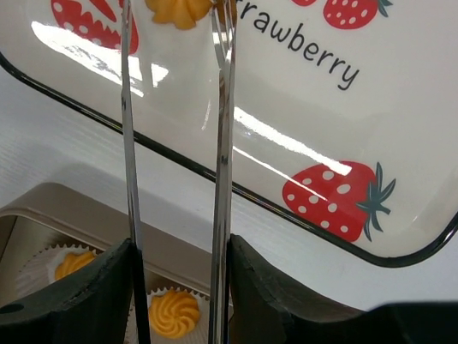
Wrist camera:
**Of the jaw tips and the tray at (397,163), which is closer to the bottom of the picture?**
The jaw tips.

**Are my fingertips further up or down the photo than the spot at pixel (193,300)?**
Up.

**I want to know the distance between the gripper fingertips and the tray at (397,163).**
18.5 cm.

